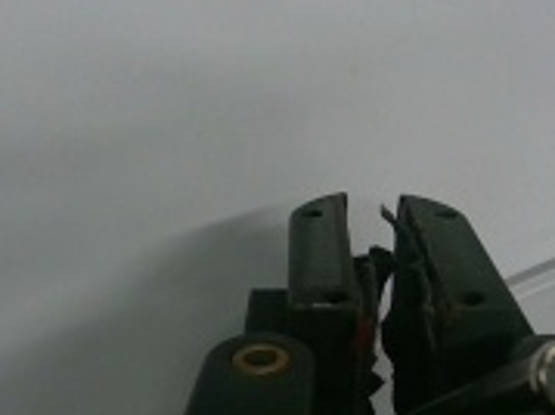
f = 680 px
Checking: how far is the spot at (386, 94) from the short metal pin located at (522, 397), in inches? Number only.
3.4
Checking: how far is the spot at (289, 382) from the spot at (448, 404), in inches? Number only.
0.8
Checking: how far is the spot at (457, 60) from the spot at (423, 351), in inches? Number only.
3.4
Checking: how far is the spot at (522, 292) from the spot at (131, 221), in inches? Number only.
2.9
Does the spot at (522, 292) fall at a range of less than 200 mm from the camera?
yep
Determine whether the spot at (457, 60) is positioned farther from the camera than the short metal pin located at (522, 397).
yep
